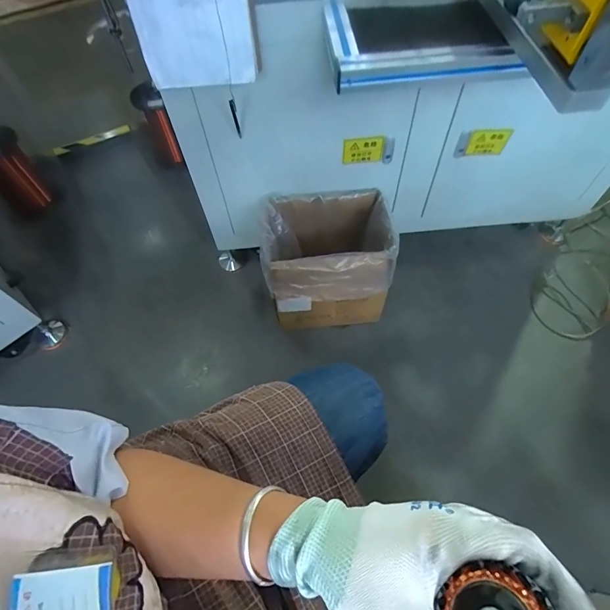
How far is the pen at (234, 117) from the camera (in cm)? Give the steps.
Opposite edges: (230, 98), (239, 138)
Actual span parallel to the image plane ≈ 9.0 cm
Span in the image = √((239 - 230)² + (138 - 98)²) = 41 px
Focal length ≈ 380 px
Distance from the camera = focal length × actual span / span in the image = 380 × 9.0 / 41 = 83.4 cm
